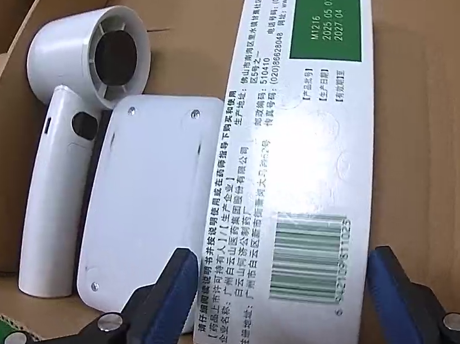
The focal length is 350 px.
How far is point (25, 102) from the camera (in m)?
0.17
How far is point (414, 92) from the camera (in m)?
0.18
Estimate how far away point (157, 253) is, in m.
0.15
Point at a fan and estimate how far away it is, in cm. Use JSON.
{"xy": [84, 110], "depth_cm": 17.0}
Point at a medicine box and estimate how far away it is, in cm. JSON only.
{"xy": [309, 133], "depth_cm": 15.0}
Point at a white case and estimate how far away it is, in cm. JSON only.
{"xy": [150, 189], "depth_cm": 15.7}
